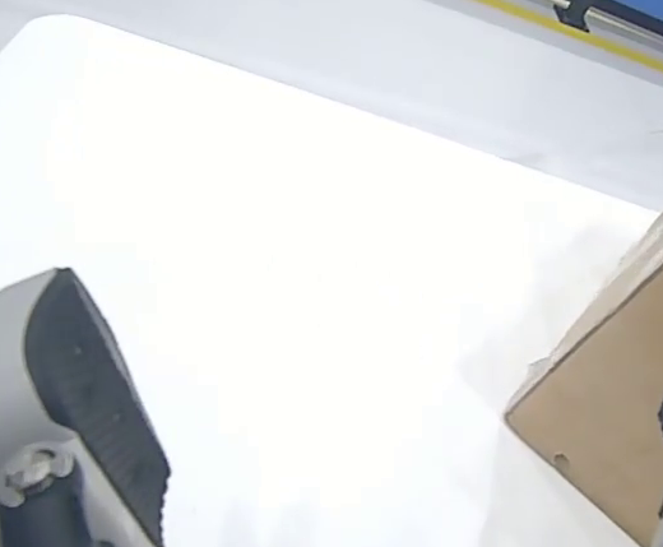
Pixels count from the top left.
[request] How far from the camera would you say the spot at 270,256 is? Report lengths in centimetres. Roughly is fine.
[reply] 37 cm
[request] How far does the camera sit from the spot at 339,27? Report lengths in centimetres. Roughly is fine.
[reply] 174 cm
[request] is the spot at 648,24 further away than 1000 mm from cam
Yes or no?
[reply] yes
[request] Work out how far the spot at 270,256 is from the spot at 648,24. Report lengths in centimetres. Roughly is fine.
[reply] 252 cm
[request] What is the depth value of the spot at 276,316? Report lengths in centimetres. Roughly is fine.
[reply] 34 cm
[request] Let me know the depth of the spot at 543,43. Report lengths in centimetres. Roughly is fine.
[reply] 208 cm
